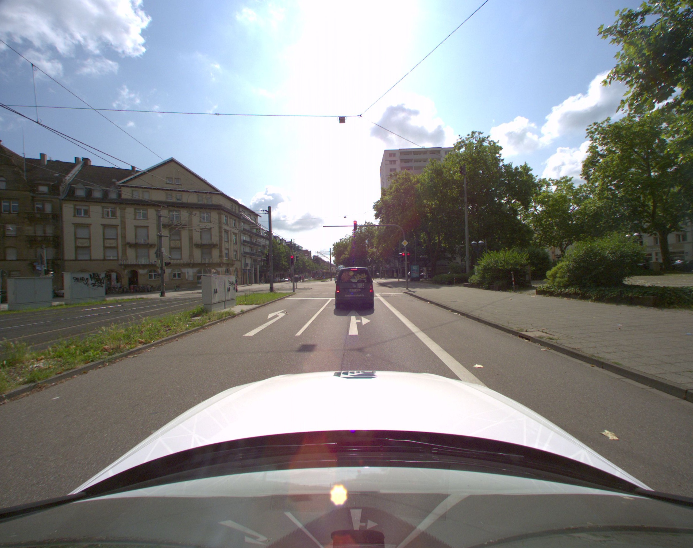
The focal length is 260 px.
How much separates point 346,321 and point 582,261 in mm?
9571

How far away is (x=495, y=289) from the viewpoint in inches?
636

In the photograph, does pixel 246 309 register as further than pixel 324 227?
No

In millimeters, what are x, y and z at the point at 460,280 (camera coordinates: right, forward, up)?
(10153, 24167, -729)

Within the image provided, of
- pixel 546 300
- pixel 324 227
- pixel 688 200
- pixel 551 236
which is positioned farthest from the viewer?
pixel 551 236

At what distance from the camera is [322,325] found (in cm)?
773

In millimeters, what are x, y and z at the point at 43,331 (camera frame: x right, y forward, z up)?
(-8896, 7489, -1694)

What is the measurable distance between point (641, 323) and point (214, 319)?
448 inches

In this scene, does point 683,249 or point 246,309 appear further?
point 683,249

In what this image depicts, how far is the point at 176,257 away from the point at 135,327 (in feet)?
163

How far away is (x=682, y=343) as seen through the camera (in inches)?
178

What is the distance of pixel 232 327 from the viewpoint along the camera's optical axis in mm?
7590

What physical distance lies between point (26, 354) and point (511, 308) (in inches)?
484

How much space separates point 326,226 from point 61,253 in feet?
159

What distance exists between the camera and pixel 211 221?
50.8 metres

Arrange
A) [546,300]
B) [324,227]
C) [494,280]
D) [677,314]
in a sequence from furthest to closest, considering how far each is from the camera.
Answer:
[324,227] → [494,280] → [546,300] → [677,314]

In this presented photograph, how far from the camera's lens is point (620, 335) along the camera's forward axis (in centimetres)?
522

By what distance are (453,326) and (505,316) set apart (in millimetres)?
1915

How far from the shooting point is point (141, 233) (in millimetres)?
46385

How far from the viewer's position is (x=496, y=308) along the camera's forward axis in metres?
9.29

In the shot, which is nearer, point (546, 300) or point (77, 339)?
point (77, 339)

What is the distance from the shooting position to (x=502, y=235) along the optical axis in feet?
122

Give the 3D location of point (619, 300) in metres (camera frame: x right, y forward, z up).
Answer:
(8.97, 8.69, -0.94)
